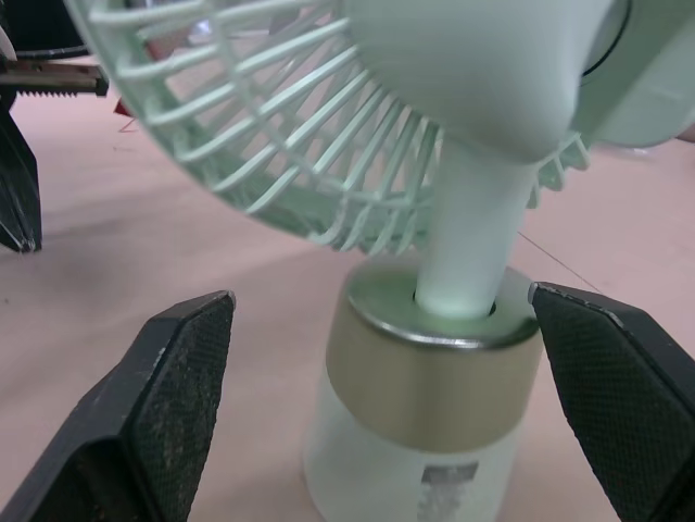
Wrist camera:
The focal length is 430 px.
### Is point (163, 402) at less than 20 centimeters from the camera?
yes

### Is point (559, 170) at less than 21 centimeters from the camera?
yes

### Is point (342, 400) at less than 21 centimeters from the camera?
yes

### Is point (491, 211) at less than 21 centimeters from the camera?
yes

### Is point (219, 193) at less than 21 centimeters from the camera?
yes

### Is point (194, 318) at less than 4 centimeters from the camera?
no

